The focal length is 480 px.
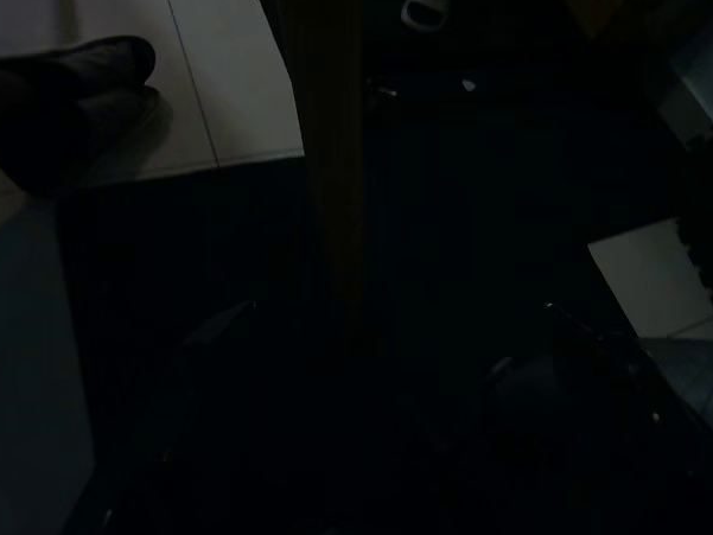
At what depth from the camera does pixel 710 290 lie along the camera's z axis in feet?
3.18

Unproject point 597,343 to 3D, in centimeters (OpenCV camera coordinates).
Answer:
(4.5, 1.4, 8.7)

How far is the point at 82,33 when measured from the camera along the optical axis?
0.86 metres

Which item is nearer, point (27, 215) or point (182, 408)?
point (182, 408)

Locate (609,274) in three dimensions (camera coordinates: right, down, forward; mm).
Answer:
(503, 13, 926)

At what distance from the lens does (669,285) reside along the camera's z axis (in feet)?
3.12

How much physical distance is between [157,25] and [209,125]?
0.804 ft

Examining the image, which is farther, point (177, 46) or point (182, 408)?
point (177, 46)

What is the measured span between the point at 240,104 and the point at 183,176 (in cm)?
18.2

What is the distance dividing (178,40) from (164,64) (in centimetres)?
6.7

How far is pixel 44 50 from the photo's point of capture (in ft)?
2.72

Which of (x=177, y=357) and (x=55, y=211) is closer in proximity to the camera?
(x=177, y=357)

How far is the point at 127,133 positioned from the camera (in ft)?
2.66

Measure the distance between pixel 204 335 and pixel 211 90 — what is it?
35.49 inches

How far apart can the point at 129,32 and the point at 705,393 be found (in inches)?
40.16

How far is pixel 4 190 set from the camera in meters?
0.75

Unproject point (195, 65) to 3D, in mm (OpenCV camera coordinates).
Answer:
(-307, -386, 898)

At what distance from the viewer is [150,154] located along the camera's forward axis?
81.5 centimetres

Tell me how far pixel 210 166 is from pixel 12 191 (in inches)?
12.07

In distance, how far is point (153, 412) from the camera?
0.07 m

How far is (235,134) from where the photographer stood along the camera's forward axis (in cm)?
85.9
